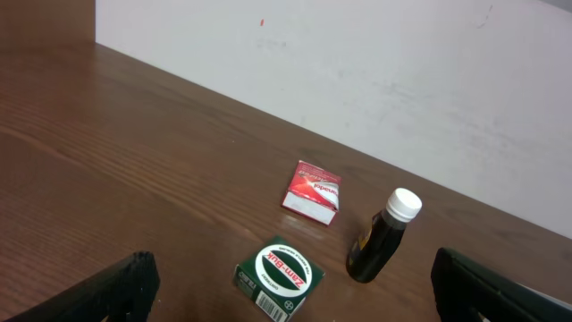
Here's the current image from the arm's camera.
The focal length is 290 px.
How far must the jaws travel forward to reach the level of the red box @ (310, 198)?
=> 9.4 in
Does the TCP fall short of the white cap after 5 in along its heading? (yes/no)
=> Yes
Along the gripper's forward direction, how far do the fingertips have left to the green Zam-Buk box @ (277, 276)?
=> 4.5 in
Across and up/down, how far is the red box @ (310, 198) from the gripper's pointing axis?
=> Right by 1.1 in, then down by 5.1 in
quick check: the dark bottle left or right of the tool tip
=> Right
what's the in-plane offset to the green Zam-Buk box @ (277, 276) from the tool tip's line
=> Left by 0.4 in, then down by 5.2 in
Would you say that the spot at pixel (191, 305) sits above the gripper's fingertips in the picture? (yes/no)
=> No
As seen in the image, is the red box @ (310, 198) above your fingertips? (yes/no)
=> Yes
